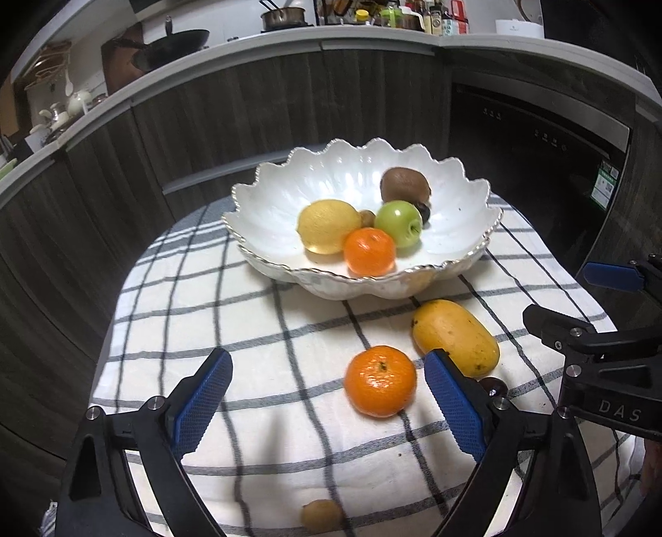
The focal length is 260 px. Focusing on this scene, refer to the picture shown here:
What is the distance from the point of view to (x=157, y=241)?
13.15 inches

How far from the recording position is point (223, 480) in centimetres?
12.0

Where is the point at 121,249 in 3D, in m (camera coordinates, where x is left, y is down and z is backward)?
(0.833, -0.130, -0.773)

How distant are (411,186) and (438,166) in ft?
0.224

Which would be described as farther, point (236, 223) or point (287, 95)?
point (287, 95)

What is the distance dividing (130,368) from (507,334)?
351mm

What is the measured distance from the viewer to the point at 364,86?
572 mm

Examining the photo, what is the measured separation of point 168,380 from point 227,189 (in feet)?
2.311

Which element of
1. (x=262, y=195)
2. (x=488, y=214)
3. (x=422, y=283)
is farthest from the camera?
(x=262, y=195)

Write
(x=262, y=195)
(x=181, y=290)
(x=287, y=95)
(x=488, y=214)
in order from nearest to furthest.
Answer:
(x=488, y=214)
(x=181, y=290)
(x=262, y=195)
(x=287, y=95)

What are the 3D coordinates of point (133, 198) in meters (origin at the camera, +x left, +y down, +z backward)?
(0.674, -0.286, -0.656)

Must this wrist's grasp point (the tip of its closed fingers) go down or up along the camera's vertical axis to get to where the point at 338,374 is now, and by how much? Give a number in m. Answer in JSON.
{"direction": "down", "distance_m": 0.033}

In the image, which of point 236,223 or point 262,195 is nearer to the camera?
point 236,223

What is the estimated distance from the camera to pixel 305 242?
9.11 inches

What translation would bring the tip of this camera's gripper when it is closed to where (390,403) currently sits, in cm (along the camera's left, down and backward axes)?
(-3.7, 3.6, -0.3)

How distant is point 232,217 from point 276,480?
0.726 feet

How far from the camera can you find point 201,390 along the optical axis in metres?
0.078

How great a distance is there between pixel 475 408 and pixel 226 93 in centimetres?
79.7

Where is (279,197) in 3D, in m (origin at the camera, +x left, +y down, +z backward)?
(0.061, -0.105, -0.303)

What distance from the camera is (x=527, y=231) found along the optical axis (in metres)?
0.268

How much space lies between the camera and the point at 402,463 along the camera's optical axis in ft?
0.409

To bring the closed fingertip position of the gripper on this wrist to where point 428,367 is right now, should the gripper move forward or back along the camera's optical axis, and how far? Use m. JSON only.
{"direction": "back", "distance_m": 0.025}

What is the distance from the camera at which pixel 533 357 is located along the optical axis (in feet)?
0.511

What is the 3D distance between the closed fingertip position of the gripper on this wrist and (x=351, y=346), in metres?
0.066

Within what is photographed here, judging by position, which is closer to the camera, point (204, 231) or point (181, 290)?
point (181, 290)

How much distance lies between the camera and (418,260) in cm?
23.9

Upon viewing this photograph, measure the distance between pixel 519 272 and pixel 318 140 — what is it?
2.183 ft
